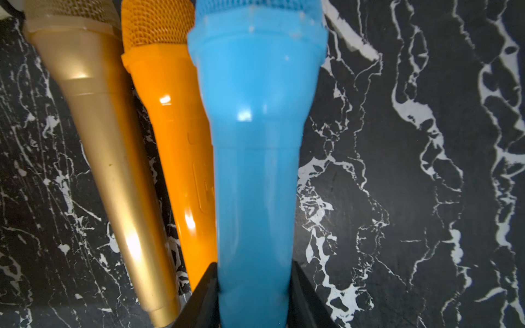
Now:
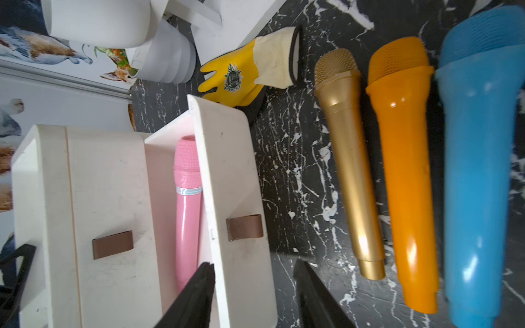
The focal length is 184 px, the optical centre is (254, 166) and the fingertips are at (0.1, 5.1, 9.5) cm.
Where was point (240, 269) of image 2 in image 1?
out of view
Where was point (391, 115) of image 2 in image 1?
[162, 114]
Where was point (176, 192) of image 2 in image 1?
out of view
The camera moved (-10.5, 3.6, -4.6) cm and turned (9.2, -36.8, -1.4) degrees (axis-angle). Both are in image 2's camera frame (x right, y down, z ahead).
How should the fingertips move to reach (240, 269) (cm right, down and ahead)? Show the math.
Match in image 1: out of view, so can't triangulate
Depth: about 18.6 cm
Right of the camera: about -1.4 cm
Down from the camera: about 9.8 cm
Offset = (right, down, depth) - fingertips = (-1.4, 9.8, 18.6) - (0.1, 5.1, 9.5) = (-1.5, 4.7, 9.1) cm
Between the fingers? no
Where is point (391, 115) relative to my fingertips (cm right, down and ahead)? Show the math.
Match in image 1: (162, 114)
Lens distortion: small
Corrected for the turn = (162, 114) rotated by (-9.2, 36.8, 1.4) degrees = (289, 148)
Parallax in x = 289 - 391 = -102 px
Pixels from centre = 289 - 254 = 35 px
Depth = (focal length * move right - pixels from centre * move ahead) / parallax = (184 * (-10.5) - 35 * (-4.6)) / (-102) = (-1932 - (-161)) / (-102) = -1771 / (-102) = 17.4 cm
Right of the camera: about 13.0 cm
Down from the camera: about -4.5 cm
Offset = (right, down, depth) - fingertips = (13.0, -4.5, 17.4) - (0.1, 5.1, 9.5) = (12.9, -9.6, 7.9) cm
Between the fingers? no
